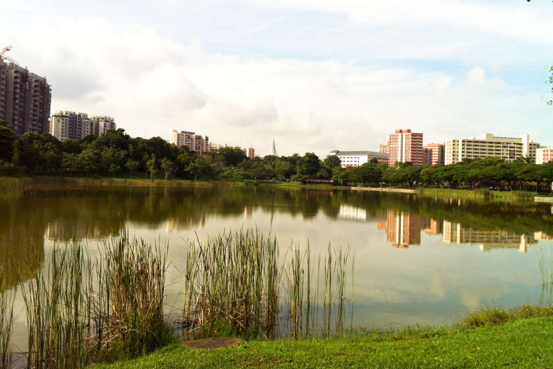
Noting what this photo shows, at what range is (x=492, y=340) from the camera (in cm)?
483

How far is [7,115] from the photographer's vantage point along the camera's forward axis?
71.6 metres

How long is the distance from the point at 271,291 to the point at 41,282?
478 centimetres

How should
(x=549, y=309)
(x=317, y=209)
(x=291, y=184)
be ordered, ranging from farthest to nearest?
(x=291, y=184) → (x=317, y=209) → (x=549, y=309)

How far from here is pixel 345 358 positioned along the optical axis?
4234 millimetres

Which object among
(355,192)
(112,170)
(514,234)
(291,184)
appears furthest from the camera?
(291,184)

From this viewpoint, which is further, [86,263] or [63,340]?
[86,263]

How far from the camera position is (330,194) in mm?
51656

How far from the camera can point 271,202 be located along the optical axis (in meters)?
32.8

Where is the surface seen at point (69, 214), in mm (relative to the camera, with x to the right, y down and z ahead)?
(-9932, 1423, 18062)

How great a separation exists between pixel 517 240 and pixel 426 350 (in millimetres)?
14290

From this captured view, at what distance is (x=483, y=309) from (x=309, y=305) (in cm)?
339

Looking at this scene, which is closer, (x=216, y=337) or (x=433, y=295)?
(x=216, y=337)

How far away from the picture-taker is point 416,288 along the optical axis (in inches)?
344

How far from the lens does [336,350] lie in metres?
4.52

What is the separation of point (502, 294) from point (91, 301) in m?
8.45

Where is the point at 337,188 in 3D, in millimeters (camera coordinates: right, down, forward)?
(11639, 717, 72125)

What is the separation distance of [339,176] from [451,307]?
71.1 meters

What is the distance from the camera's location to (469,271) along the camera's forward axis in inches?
416

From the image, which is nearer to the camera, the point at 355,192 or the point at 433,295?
the point at 433,295

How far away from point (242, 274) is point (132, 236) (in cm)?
819

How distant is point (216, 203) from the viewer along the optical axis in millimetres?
28703

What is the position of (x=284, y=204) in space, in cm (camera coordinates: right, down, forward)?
(67, 163, 3011)
